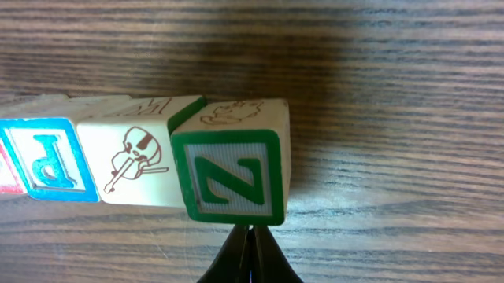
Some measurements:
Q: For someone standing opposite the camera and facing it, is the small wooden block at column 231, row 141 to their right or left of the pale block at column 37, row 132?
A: left
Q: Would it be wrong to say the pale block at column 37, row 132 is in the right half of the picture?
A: yes
